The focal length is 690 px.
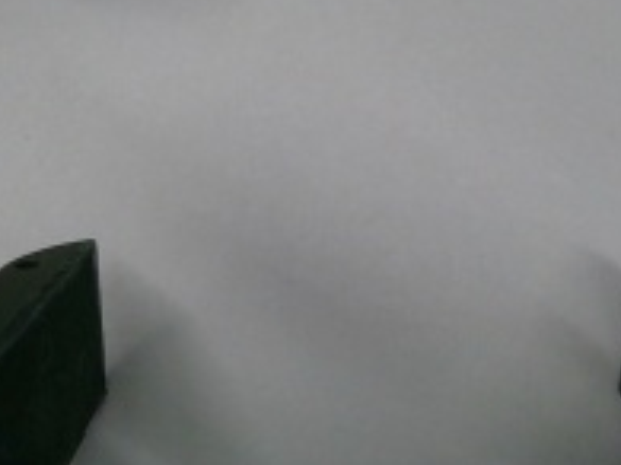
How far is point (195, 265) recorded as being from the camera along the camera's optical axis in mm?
97

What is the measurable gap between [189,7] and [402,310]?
7.2cm

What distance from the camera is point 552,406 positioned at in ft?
0.292

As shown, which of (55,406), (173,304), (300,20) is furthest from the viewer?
(300,20)

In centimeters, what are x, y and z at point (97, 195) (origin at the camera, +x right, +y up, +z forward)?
(-3.2, 0.5, 10.3)

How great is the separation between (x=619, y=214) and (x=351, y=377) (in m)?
0.047

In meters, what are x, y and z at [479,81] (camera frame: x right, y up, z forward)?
(0.029, 0.026, 0.118)

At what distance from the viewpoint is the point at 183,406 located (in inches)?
3.46

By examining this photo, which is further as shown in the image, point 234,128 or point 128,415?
point 234,128

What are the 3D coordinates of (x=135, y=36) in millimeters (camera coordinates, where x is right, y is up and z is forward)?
(-32, 35, 124)

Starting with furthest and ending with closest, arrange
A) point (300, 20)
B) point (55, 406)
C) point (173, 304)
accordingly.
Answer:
1. point (300, 20)
2. point (173, 304)
3. point (55, 406)

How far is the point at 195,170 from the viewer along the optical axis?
105mm

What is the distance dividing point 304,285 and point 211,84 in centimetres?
4.1

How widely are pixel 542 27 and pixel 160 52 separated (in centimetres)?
7.0

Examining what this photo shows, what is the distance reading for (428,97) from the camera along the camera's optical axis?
116 mm

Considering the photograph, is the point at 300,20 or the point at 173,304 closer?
the point at 173,304

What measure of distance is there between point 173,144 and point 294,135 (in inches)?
0.75

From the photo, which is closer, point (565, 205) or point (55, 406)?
point (55, 406)

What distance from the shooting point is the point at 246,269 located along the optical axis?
0.319 feet

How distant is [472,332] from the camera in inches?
3.67

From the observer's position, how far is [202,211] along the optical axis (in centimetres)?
10.2

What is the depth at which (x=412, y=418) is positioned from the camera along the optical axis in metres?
0.088

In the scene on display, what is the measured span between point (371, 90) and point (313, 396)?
5.3 centimetres
